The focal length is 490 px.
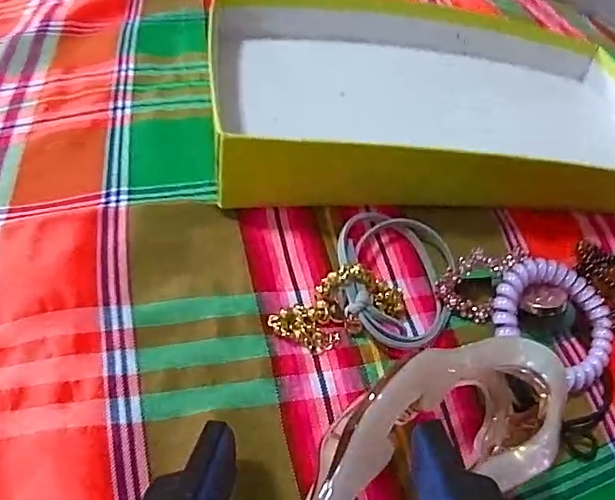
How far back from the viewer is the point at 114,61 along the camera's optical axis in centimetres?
24.5

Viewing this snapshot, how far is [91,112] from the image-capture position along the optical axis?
21.6cm

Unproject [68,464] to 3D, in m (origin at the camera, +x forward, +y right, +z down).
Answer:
(0.117, -0.068, 0.059)

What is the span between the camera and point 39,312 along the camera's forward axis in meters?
0.146

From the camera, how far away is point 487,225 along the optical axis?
0.202 meters

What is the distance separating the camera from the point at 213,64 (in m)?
0.198

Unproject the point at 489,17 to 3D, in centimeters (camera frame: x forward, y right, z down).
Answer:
(28.9, 12.0, -16.0)

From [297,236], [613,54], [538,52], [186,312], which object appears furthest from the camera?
[613,54]

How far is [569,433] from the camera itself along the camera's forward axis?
0.142m

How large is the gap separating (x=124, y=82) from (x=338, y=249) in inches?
6.05

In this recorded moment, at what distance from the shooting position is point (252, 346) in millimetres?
152

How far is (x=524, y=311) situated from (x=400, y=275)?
0.158 ft

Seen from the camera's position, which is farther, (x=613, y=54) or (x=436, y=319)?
(x=613, y=54)

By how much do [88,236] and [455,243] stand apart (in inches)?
5.59

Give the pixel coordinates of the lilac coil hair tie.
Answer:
[552, 316]

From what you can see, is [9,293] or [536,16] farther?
[536,16]

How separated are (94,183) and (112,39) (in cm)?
13.0

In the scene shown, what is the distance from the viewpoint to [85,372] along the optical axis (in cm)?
13.6

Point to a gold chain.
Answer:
[329,309]
